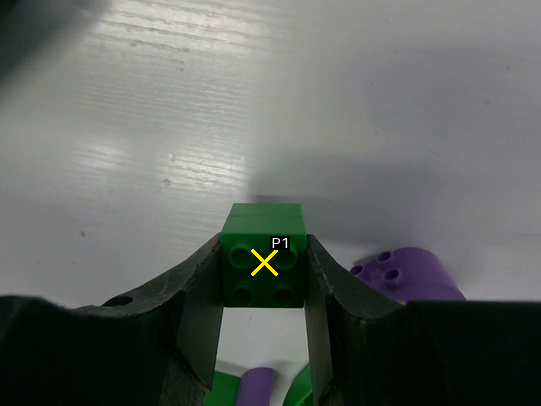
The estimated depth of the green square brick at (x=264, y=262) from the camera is 128 mm.
